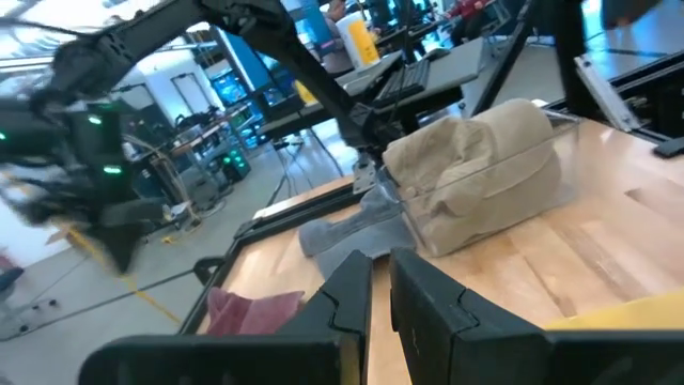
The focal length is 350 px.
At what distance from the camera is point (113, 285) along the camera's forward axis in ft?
11.88

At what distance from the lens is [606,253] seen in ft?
1.17

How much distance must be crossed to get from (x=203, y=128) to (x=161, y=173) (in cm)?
90.8

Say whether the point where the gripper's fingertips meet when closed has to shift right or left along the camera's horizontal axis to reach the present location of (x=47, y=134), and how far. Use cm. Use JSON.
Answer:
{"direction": "left", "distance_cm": 33.4}

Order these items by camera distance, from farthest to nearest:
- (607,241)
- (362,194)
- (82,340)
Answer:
(82,340) → (362,194) → (607,241)

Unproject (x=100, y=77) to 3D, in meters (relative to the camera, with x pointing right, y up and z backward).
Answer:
(-0.285, 0.138, -0.400)

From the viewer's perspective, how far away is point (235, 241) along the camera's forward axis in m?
0.79

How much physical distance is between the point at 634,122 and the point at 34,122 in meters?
0.80

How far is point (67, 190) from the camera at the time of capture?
0.38 m

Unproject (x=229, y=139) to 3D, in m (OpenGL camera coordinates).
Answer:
(-1.744, 0.853, -5.219)

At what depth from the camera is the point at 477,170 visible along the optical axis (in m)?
0.42

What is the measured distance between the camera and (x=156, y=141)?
4.62m

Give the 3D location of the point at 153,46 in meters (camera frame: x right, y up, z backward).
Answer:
(-0.244, 0.191, -0.437)

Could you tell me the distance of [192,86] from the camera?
5054 millimetres

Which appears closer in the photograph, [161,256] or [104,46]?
[104,46]

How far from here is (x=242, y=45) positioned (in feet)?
3.87

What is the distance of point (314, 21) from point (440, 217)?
4.320 feet

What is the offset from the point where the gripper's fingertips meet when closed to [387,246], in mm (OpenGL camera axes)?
(48, -50, -365)

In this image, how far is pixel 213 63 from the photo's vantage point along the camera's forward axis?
5.11 m

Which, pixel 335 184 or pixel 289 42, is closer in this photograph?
pixel 289 42

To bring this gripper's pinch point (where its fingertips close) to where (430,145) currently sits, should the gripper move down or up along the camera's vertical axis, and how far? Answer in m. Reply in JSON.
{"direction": "up", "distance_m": 0.090}

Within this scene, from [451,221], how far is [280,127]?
0.97 meters

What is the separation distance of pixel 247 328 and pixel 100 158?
0.878 feet

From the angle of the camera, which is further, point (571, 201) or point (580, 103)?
point (580, 103)

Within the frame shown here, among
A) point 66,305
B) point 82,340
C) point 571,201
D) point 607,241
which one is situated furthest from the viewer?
point 66,305

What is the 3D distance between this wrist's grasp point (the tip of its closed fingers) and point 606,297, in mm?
318

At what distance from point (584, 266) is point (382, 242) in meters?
0.23
